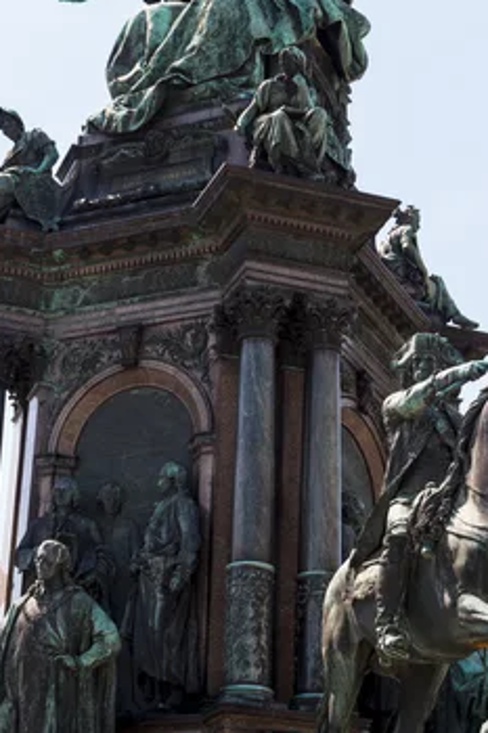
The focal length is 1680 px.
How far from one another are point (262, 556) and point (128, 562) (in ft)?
4.91

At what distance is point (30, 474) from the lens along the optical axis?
16.9 metres

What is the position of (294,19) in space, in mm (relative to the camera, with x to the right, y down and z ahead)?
(574, -3947, 18934)

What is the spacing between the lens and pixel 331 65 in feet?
65.0

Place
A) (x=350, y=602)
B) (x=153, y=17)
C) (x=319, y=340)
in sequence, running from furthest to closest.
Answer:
(x=153, y=17) → (x=319, y=340) → (x=350, y=602)

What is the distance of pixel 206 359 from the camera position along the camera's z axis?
16560mm

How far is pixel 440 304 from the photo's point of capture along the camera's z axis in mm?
19737

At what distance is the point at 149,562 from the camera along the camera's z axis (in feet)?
51.0

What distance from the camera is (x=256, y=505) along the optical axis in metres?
15.3

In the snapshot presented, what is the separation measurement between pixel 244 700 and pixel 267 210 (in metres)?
4.67

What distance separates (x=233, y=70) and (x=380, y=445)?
4.41m

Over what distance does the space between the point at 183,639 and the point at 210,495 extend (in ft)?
4.59

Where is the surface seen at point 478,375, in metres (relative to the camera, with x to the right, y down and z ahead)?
(1.79, 0.07, 12.85)

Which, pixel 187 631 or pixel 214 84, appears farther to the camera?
pixel 214 84

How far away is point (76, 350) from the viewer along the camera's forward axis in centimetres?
1730

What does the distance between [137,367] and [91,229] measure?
1524 mm

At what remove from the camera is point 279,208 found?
16171 millimetres

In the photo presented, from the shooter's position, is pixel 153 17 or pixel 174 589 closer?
pixel 174 589

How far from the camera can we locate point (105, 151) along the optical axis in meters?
18.3

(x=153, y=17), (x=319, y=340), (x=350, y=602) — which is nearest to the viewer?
(x=350, y=602)

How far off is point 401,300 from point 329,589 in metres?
5.17

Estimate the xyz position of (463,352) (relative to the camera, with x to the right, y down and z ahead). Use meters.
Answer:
(2.59, -0.16, 19.82)

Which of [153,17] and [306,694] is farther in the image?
[153,17]
